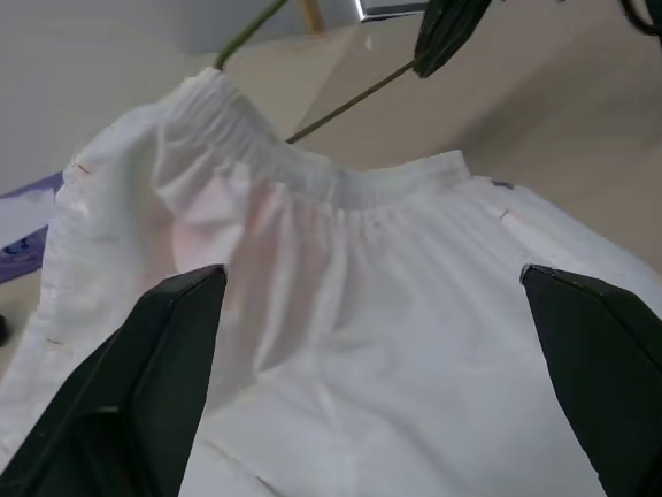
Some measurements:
Check whether the distance from the camera to the spot at <305, 478> exceeds 40 centimeters.
no
The spot at <305, 478> from the spot at <402, 282>, distance (centimeters)?
14.0 centimeters
In this picture, how far from the camera is the spot at <178, 360> (centimeters)?
7.2 centimeters
Compute the norm of the vector from the spot at <364, 339> to the spot at <89, 374>. [centimeters]
23.8 centimeters
